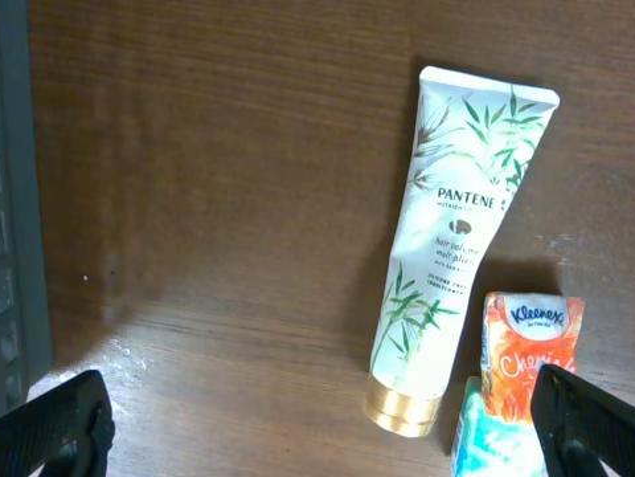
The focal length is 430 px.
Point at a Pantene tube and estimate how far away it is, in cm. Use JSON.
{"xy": [483, 117], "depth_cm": 23.4}
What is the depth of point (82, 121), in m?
0.286
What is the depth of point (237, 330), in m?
0.310
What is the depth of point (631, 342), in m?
0.275
